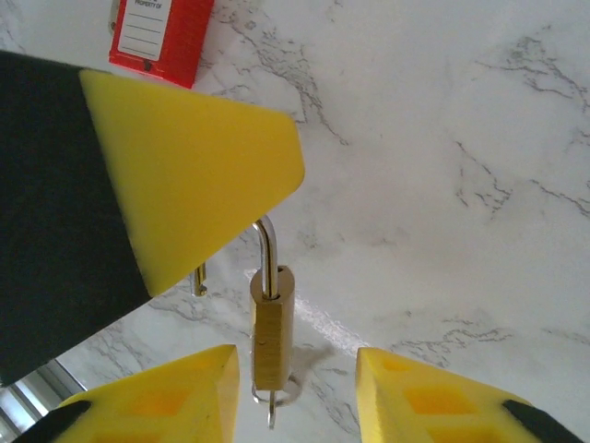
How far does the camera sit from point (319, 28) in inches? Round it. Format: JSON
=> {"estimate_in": 6}
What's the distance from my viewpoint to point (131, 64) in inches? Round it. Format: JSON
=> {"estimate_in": 7}
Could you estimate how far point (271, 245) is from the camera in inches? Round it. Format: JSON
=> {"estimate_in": 3}
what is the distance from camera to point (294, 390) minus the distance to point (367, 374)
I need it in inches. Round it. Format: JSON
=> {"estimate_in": 3}
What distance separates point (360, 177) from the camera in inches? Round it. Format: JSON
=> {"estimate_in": 6}
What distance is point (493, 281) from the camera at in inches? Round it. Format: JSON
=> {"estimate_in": 5}
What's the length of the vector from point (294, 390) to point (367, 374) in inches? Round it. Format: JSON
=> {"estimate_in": 4}
